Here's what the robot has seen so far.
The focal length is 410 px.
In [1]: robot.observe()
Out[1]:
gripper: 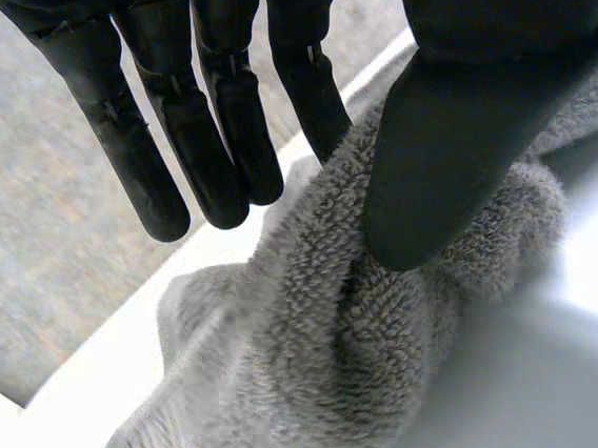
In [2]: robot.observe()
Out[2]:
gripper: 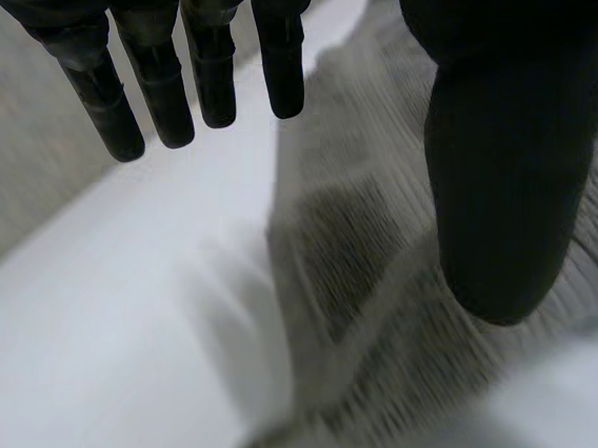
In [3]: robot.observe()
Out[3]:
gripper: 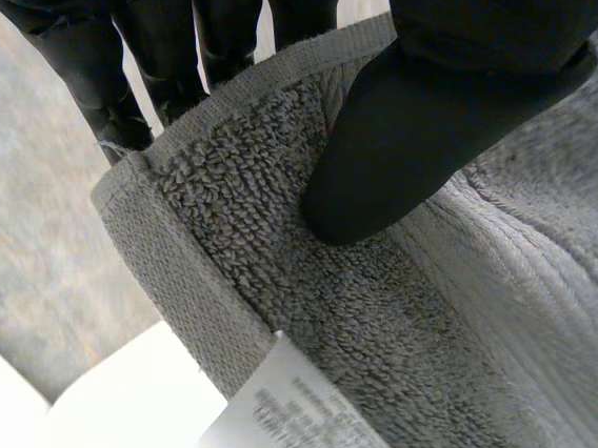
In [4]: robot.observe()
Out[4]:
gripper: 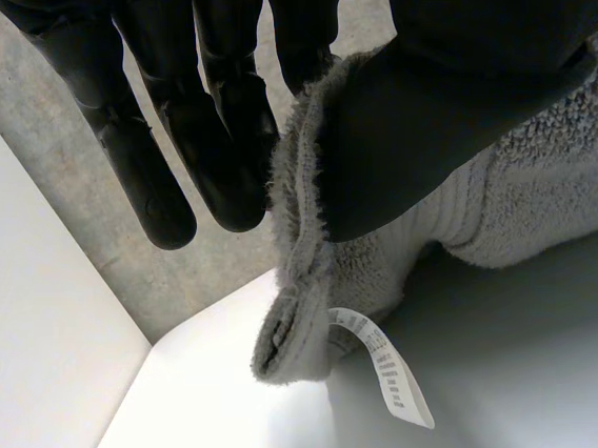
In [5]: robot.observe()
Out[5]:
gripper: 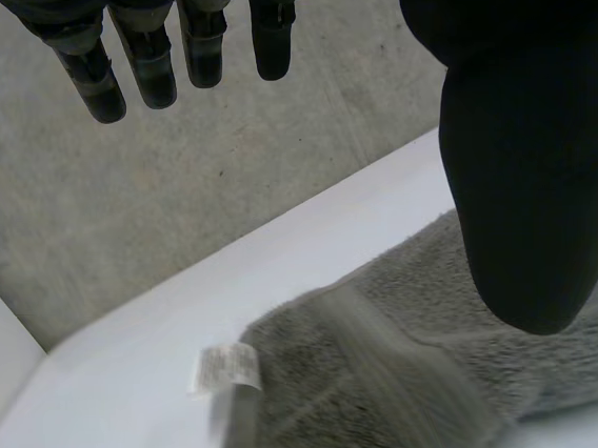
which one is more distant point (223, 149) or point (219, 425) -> point (223, 149)
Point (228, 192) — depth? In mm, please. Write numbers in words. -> six hundred twenty-four millimetres
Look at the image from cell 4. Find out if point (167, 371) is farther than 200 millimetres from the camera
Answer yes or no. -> yes
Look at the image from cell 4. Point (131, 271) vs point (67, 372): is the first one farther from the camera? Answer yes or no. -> yes
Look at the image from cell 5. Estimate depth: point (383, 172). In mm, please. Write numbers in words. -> six hundred four millimetres
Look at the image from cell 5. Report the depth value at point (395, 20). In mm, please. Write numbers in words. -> six hundred thirty-six millimetres
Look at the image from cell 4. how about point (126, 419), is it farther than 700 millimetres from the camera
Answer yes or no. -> no
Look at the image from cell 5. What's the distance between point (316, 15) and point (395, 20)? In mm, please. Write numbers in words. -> one hundred twenty-four millimetres
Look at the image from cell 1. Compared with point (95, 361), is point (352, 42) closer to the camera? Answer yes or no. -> no
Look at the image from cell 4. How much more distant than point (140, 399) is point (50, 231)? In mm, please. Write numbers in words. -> ninety-four millimetres
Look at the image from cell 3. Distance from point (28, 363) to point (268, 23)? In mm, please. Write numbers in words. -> six hundred fourteen millimetres
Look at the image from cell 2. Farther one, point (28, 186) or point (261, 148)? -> point (28, 186)
